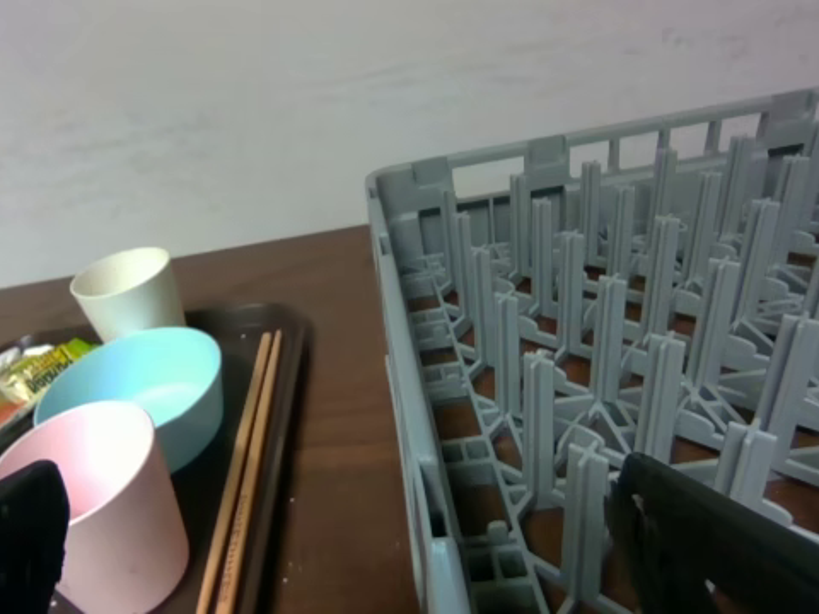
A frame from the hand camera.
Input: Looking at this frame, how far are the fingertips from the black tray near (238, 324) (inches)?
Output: 15.3 inches
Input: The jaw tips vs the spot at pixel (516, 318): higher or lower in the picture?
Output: lower
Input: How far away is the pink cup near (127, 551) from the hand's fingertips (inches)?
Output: 6.7 inches
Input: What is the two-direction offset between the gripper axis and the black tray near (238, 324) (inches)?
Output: left by 3.2 inches and down by 5.6 inches
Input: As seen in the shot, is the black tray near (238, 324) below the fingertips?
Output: no
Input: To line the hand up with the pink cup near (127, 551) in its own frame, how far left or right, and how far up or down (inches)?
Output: left by 3.3 inches and down by 4.5 inches
